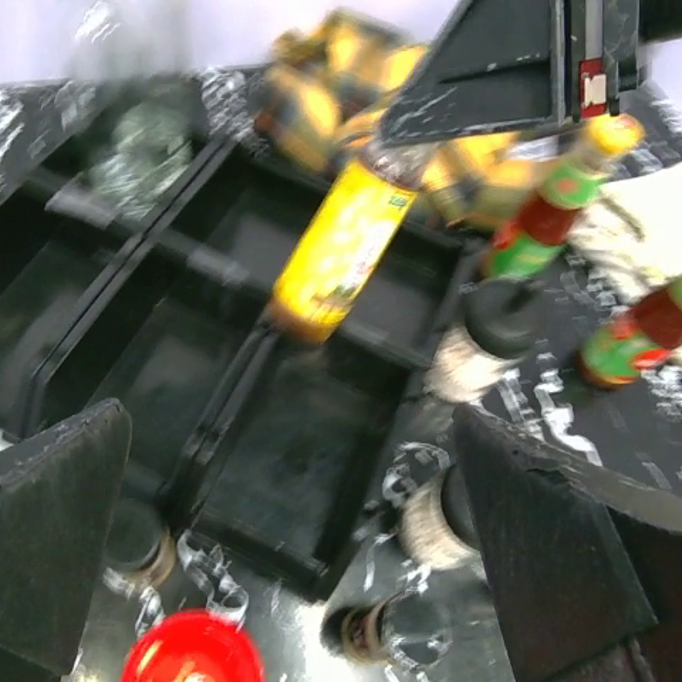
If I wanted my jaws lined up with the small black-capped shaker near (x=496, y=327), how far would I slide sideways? Right: 0.142 m
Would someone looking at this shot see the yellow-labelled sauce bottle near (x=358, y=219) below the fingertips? No
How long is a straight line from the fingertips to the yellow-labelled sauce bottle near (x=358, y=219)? Around 0.148 m
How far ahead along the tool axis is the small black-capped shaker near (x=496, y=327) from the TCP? Around 0.189 m
